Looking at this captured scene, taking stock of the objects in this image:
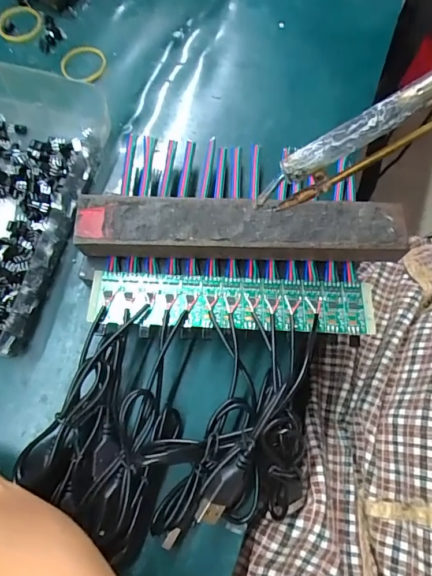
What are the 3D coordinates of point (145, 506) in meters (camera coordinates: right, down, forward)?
(-0.039, 0.122, 0.228)

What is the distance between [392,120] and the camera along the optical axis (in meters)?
0.17

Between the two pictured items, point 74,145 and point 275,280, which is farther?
point 74,145

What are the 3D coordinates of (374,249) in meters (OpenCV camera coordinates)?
(0.091, -0.022, 0.234)

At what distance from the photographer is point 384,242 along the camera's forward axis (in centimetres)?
23.5

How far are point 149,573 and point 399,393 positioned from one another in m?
0.20

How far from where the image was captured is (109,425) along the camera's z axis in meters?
0.22

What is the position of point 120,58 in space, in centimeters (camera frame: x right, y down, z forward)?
(-7.3, -17.5, 31.1)

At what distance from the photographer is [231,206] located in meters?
0.24

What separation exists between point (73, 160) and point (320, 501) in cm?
27.4

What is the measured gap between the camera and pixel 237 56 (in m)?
0.31

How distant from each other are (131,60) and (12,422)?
26.7 centimetres

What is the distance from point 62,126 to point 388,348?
11.56 inches

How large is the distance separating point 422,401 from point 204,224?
181 mm

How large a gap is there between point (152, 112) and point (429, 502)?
1.025ft

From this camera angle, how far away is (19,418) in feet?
0.78

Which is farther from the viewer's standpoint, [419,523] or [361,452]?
[361,452]

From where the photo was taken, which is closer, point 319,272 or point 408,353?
point 319,272

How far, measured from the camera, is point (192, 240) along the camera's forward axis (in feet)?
0.76

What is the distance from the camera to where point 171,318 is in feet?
0.77

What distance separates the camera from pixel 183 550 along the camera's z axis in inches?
8.61
